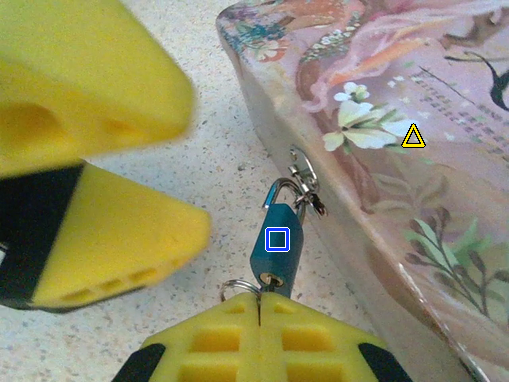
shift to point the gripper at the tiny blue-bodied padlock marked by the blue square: Right: 0.005 m, up: 0.015 m
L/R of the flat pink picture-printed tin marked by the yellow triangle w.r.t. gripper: Right
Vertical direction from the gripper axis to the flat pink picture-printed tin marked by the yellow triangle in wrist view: Up
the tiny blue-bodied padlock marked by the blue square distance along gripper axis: 0.015 m
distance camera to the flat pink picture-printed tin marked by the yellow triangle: 0.104 m
